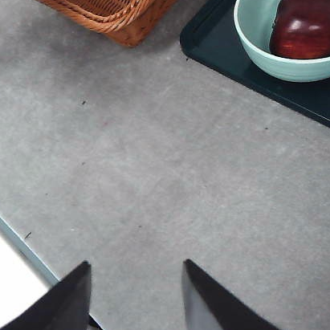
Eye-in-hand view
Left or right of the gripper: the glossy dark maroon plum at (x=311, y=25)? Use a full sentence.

To line up with the glossy dark maroon plum at (x=311, y=25), the gripper must shift right.

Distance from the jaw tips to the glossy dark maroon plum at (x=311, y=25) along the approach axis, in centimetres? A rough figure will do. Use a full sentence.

For the fingertips to be even with the glossy dark maroon plum at (x=311, y=25), the arm must advance 22 centimetres.

